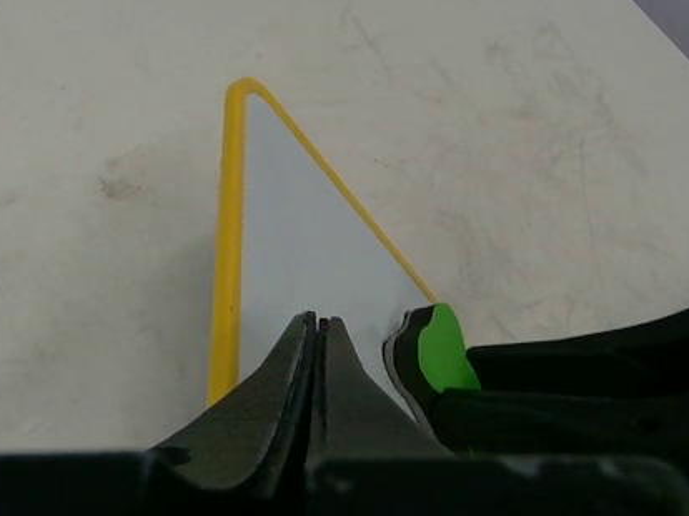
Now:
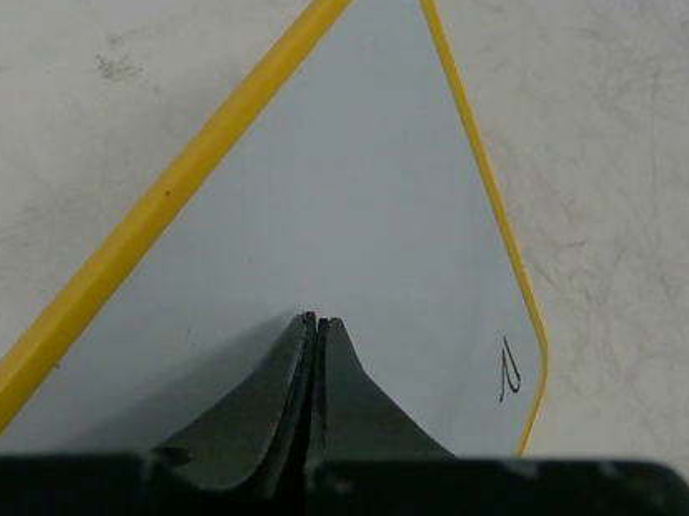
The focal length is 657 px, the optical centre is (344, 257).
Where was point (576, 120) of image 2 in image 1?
[519, 192]
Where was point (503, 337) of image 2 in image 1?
hidden
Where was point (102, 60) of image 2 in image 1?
[104, 182]
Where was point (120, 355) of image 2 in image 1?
hidden
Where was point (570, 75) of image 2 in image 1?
[508, 153]
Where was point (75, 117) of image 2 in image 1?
[86, 236]
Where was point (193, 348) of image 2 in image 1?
hidden
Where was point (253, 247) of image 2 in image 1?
hidden
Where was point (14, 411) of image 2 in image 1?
moved
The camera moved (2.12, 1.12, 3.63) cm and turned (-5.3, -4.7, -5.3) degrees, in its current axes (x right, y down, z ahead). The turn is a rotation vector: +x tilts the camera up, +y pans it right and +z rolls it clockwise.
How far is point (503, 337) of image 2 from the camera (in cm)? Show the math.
Match in image 1: hidden, so can't triangulate
Estimated depth ≈ 26.0 cm
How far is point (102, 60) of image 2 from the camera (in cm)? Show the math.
Match in image 1: (104, 182)
Lens distortion: small
With the camera's turn undone = (104, 182) rotated by (5.3, 4.7, 5.3) degrees = (171, 103)
Shift in x = 171 − 102 = 69 px
Pixels from centre = 171 − 344 = -173 px
Depth = (focal length × move right − pixels from centre × move ahead) ÷ shift = (657 × 2.12 − (-173) × 3.63) ÷ 69 = (1392.84 − (-627.99)) ÷ 69 = 2020.83 ÷ 69 = 29.3 cm
